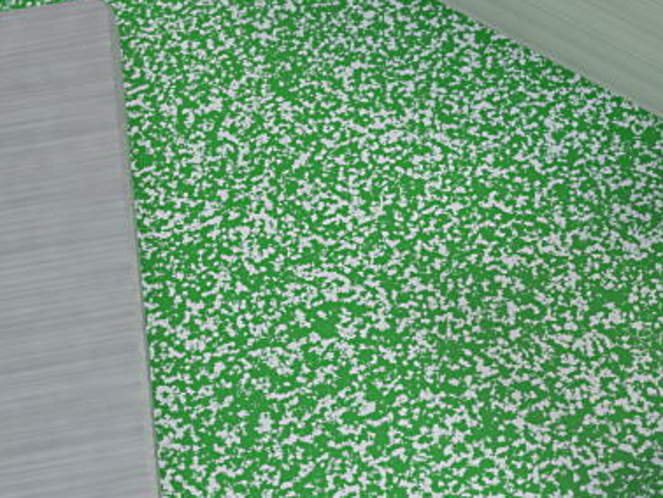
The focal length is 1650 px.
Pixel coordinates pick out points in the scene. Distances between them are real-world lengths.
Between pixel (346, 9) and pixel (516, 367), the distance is 6.2 in.
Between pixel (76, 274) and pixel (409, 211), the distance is 4.0 in.
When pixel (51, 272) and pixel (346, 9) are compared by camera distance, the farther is pixel (346, 9).
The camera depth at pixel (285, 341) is 18.9 in.
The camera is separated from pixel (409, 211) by 20.0 in.
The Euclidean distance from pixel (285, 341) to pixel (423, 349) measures 1.6 in.
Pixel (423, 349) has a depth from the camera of 18.7 in.
